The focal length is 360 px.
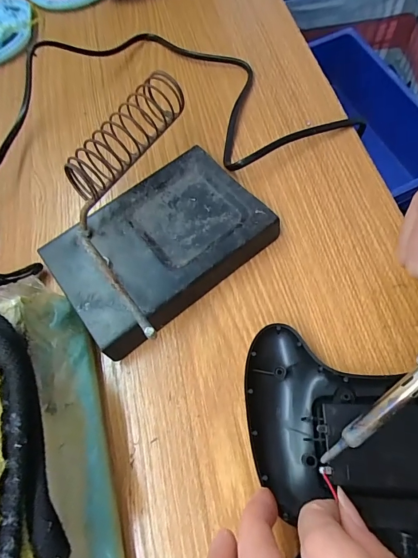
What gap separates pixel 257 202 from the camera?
0.220 metres

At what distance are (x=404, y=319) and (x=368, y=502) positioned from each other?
0.311 feet

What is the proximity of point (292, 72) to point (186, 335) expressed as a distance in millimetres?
233

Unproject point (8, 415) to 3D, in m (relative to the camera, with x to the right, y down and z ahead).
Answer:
(-0.080, 0.055, 0.142)

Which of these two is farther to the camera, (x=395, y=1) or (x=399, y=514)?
(x=395, y=1)

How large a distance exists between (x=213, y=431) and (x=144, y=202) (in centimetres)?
14.5

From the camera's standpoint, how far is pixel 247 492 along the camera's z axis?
0.173 metres

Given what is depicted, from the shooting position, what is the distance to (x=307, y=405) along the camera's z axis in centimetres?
17.9

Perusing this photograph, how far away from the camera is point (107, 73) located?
320 mm

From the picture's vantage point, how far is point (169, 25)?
0.342 m

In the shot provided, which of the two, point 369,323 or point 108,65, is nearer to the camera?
point 369,323

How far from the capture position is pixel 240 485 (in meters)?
0.175

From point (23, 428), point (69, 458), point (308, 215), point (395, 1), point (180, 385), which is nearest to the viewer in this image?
point (23, 428)

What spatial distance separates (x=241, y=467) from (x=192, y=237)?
129 mm

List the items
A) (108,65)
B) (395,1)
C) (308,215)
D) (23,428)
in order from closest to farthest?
(23,428) < (308,215) < (108,65) < (395,1)

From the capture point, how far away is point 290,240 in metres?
0.229

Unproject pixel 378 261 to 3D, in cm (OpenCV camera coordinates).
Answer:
(10.3, -1.0, 21.5)

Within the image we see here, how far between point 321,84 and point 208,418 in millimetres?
264

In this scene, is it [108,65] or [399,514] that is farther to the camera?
[108,65]

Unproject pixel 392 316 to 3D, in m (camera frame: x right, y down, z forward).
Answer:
(0.104, 0.021, 0.200)

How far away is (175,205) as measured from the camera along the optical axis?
0.759 feet

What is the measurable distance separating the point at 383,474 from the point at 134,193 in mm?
207

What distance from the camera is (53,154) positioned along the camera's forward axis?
11.21 inches
